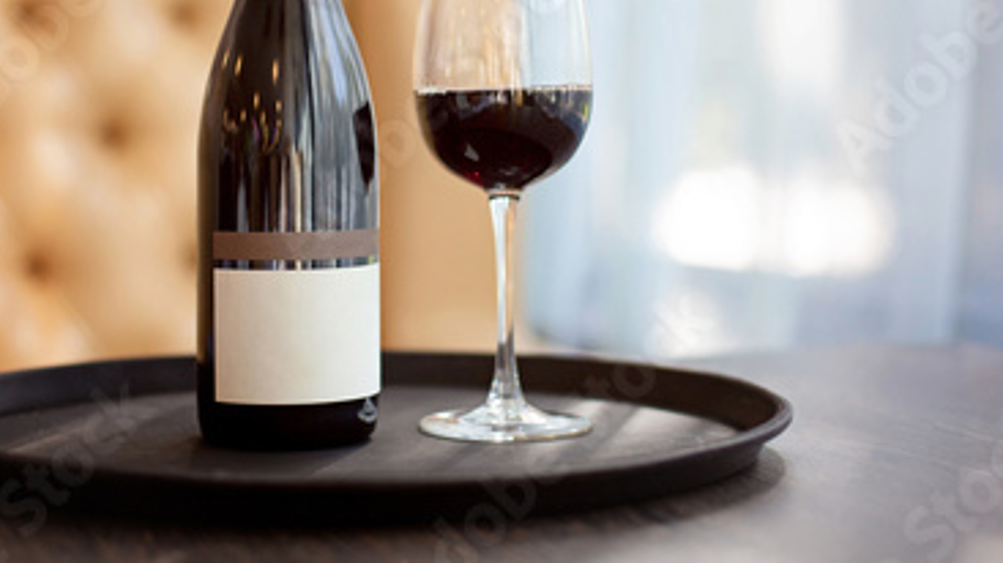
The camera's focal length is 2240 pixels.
Query: What's the physical length of the glass stem?
Result: 10.3 centimetres
